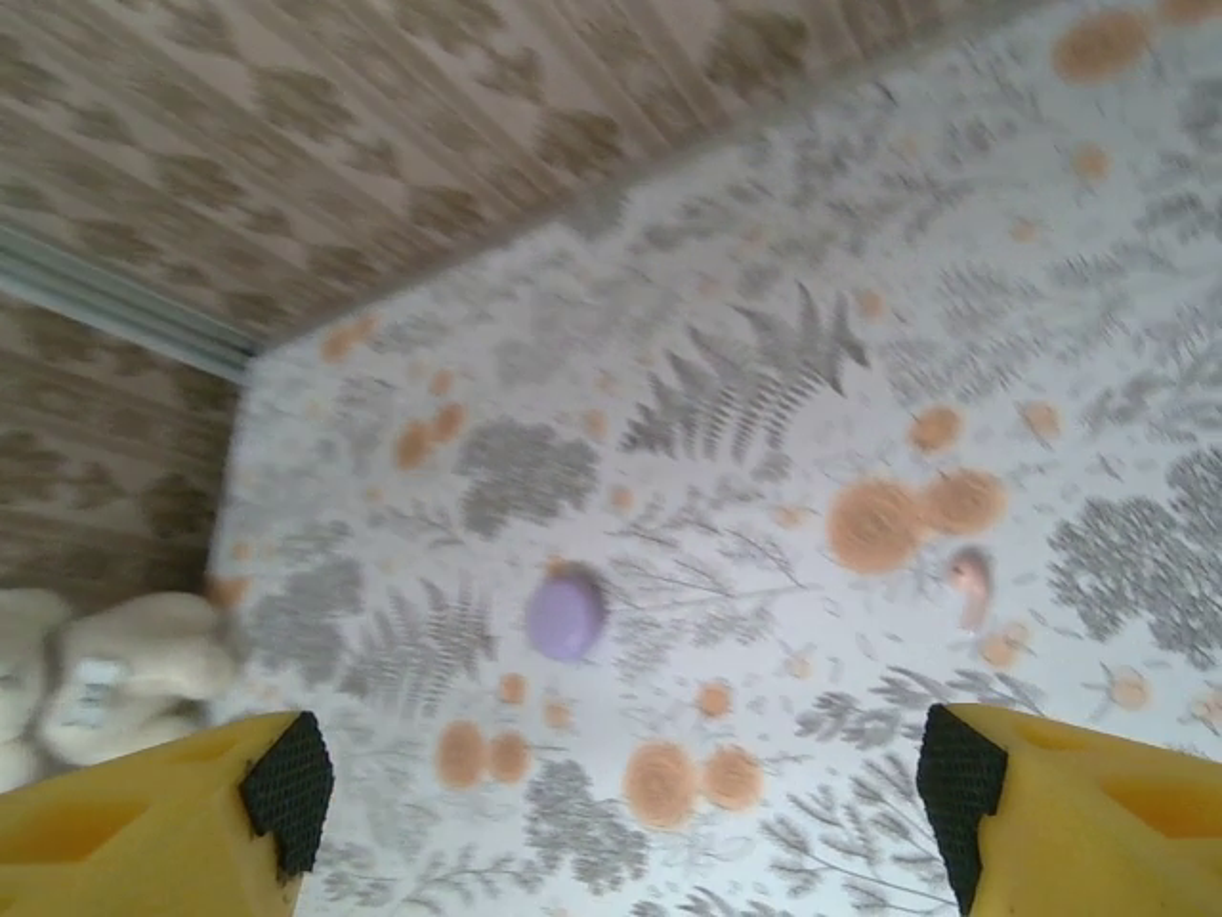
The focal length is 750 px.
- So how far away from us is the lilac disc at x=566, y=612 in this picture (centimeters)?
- Maybe 43.0 centimeters.
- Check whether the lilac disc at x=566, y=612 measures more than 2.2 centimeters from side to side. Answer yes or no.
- Yes.
